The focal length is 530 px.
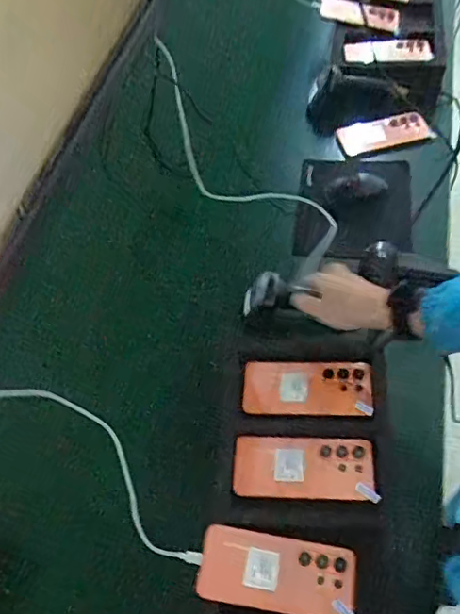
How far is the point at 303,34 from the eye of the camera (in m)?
1.147

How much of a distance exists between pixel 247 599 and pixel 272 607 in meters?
0.029

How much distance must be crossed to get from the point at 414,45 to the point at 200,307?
30.71 inches

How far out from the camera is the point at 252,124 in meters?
1.108

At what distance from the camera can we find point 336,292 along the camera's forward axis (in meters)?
0.624

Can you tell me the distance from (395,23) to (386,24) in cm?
2.2

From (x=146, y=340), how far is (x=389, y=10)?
966mm

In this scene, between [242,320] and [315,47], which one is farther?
[315,47]

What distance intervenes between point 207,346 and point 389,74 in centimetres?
66.8

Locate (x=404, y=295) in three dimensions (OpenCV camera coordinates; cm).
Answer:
(18.2, -1.1, 55.4)

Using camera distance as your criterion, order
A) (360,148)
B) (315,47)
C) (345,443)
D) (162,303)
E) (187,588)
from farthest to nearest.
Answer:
(315,47) > (360,148) > (162,303) > (345,443) > (187,588)

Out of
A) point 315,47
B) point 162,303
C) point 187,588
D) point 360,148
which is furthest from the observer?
point 315,47

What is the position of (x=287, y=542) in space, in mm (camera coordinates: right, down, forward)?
(65, 271, 590)

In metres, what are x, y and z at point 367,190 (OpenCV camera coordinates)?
(0.252, -0.212, 0.993)

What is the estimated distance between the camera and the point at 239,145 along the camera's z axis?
106.4 cm

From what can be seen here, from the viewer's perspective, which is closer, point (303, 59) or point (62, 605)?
point (62, 605)

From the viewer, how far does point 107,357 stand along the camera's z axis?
69.0 centimetres

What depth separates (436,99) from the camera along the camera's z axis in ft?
3.587

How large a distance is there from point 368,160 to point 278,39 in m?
0.350

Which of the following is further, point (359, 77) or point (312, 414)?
point (359, 77)

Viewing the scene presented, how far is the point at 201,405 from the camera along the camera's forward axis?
71.1 centimetres

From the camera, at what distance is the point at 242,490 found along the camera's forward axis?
2.098 ft

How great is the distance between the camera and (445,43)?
1197 millimetres
